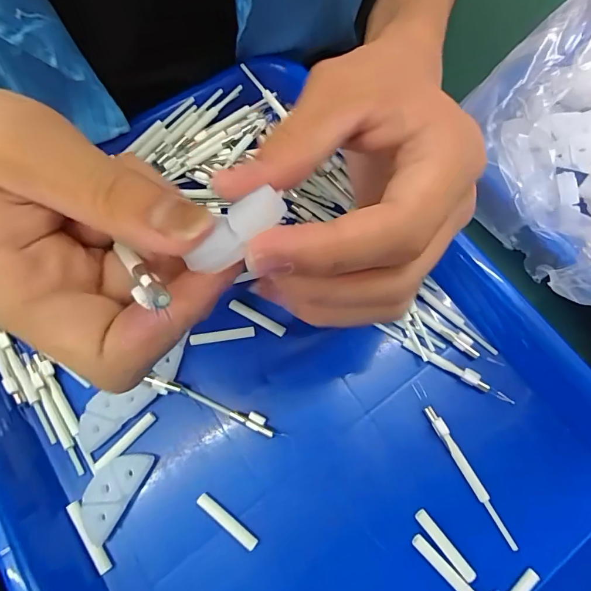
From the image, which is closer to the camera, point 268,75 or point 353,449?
point 353,449

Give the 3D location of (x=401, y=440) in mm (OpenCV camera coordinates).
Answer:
(53, 71, 205)

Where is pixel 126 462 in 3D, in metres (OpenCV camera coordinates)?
(-0.079, 0.078, 0.206)

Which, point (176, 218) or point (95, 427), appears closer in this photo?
point (176, 218)

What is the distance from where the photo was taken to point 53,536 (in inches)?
7.72

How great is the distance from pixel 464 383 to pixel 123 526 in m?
0.178

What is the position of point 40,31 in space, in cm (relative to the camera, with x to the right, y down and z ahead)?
(-11.0, -11.6, 18.5)

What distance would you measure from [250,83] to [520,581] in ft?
0.968

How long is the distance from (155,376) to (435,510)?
0.149 meters

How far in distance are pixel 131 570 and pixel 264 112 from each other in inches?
9.91

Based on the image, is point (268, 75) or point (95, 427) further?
point (268, 75)

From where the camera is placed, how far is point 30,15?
181 mm

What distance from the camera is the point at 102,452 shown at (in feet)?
0.703

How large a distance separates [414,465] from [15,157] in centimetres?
19.8

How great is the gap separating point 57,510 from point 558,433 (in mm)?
238

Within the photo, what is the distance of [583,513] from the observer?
0.607 ft

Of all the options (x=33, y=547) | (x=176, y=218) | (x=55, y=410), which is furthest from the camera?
(x=55, y=410)

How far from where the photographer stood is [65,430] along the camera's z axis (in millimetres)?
215

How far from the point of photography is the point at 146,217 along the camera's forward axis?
0.395 feet

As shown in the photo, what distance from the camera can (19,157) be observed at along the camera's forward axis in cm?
12.1

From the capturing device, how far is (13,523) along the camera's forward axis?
186mm

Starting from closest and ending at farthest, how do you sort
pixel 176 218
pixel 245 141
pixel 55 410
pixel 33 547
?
1. pixel 176 218
2. pixel 33 547
3. pixel 55 410
4. pixel 245 141

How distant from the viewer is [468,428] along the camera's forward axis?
207 millimetres
